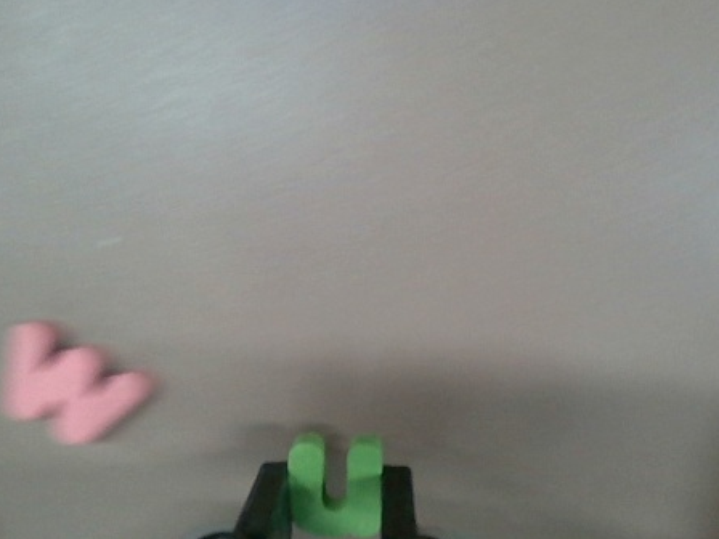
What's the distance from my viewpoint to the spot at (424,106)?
0.170 metres

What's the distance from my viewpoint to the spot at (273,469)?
0.155 metres

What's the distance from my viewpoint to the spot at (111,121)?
0.169 metres

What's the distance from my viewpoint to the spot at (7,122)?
0.169 metres

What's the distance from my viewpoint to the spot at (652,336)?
0.173 metres

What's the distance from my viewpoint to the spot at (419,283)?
0.172 metres

